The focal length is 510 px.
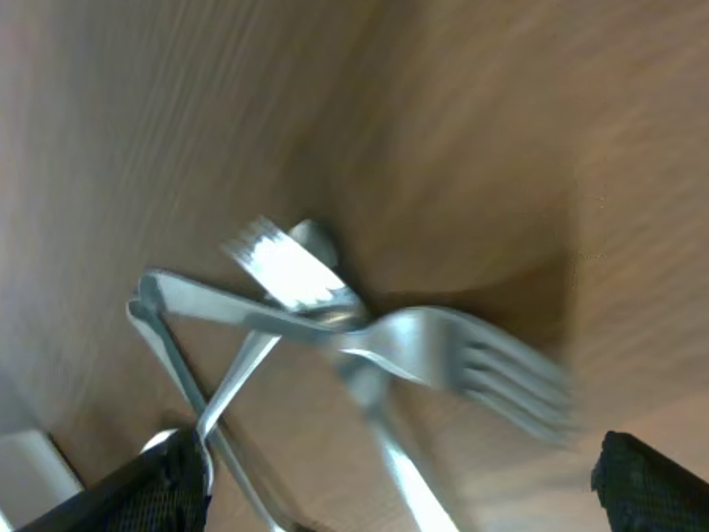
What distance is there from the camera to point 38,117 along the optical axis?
25.3 centimetres

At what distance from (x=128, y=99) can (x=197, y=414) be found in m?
0.136

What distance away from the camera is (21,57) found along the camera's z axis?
25.0cm

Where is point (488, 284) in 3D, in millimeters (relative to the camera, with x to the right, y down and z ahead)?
(37, 5, 137)

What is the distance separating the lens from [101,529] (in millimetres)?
66

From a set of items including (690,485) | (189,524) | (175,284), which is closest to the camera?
(690,485)

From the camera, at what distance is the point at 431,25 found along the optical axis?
5.08 inches

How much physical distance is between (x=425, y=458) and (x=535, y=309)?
0.067 metres

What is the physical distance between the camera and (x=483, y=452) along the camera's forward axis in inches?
5.95

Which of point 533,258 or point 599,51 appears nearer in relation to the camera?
point 599,51

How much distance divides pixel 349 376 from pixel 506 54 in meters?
0.112

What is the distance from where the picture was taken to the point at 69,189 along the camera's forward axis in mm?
252

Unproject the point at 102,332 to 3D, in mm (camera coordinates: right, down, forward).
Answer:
(-126, 34, 269)

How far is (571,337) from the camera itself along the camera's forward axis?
4.99 inches

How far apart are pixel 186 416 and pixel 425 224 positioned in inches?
6.34

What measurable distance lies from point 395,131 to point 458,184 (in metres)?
0.024

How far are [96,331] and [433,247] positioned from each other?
7.99 inches

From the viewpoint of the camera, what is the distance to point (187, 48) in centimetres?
18.3

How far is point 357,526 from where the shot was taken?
0.630ft

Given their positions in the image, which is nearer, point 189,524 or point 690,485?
point 690,485

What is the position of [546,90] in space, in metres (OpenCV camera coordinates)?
(0.045, -0.041, 0.116)

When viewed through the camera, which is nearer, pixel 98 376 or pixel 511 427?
pixel 511 427

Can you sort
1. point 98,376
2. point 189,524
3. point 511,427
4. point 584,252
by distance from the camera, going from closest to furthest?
point 189,524, point 584,252, point 511,427, point 98,376
